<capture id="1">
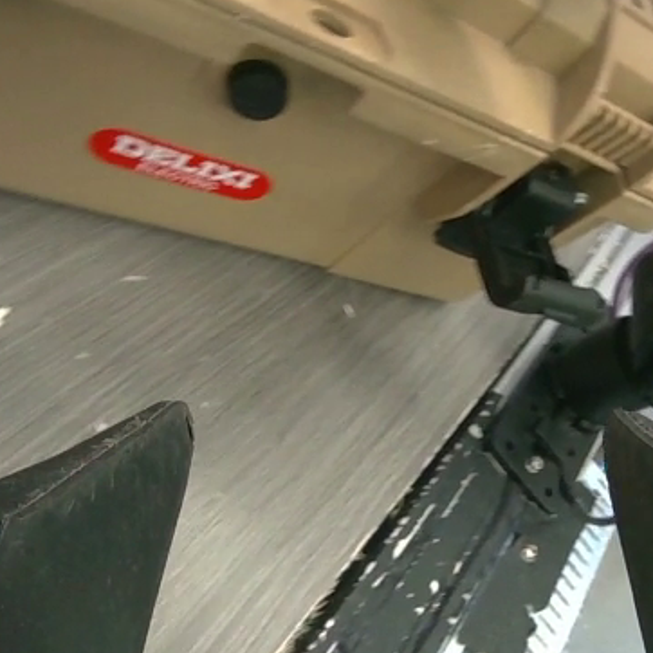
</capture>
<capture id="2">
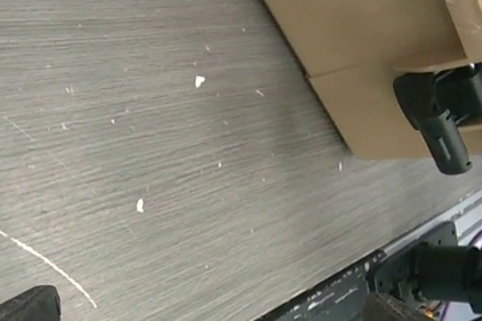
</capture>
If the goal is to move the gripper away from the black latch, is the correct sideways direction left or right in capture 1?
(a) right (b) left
(b)
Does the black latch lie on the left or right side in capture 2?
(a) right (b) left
(a)
